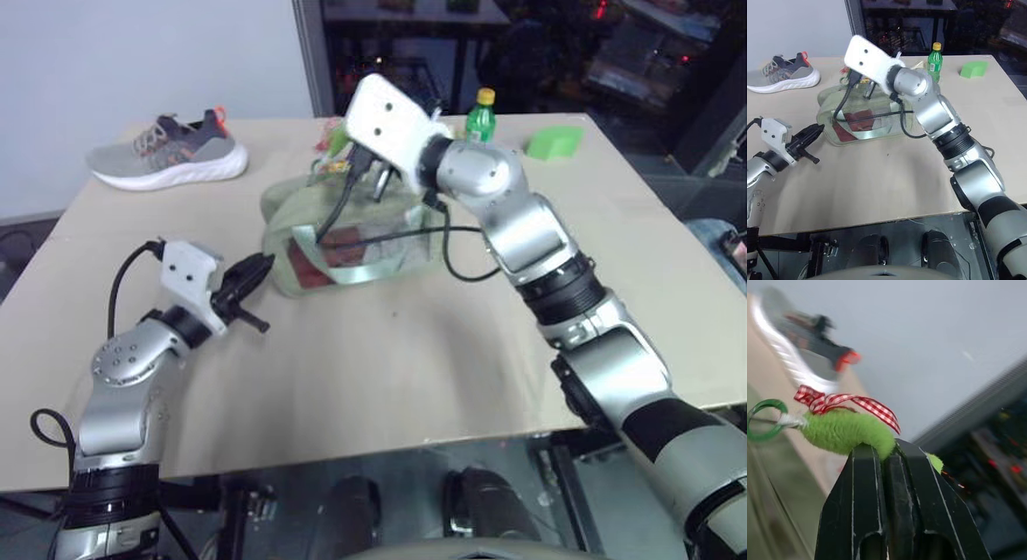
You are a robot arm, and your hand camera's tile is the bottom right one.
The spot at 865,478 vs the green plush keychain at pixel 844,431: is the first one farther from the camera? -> No
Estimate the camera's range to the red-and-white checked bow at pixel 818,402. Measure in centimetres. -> 10.9 centimetres
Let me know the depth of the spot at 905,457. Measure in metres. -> 0.080 metres
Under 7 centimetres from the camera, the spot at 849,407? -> No
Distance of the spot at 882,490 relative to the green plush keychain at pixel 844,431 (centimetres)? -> 3.3 centimetres
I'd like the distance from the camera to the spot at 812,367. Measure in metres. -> 0.446 metres
